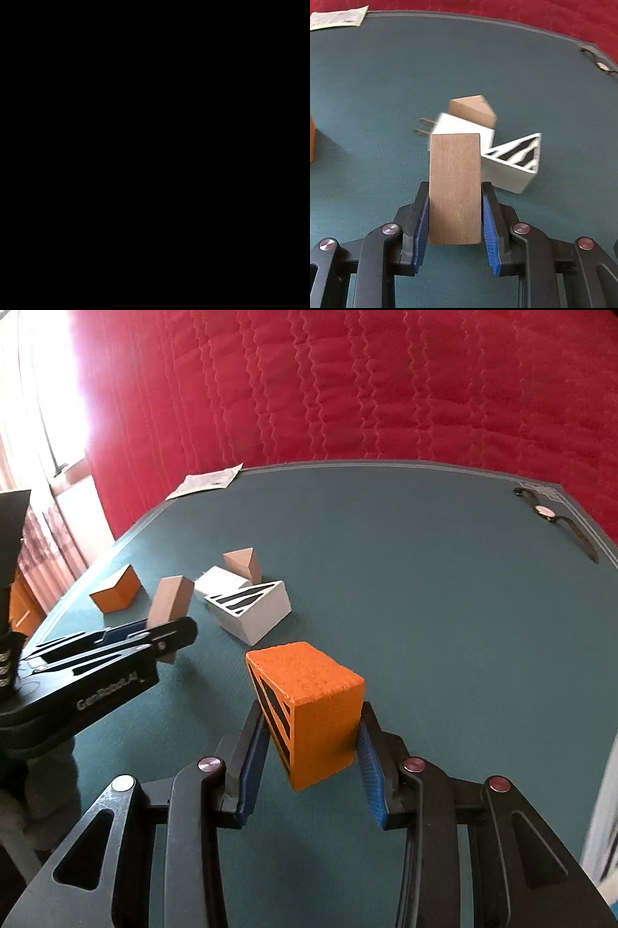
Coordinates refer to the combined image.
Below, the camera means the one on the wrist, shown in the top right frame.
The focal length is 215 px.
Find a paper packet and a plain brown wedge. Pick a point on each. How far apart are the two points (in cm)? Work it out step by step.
Paper packet: at (333, 20), depth ≈ 34.5 cm
Plain brown wedge: at (471, 110), depth ≈ 16.9 cm
Offset in the image plane ≈ 34.0 cm
Depth offset = 34.5 - 16.9 = 17.6 cm
Total distance = sqrt(offset in the image plane^2 + depth offset^2) = sqrt(34.0^2 + 17.6^2) = 38.3 cm
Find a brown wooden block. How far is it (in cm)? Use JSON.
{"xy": [456, 187], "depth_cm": 10.7}
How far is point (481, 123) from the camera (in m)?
0.17
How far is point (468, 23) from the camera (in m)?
0.41
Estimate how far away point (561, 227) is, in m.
0.14
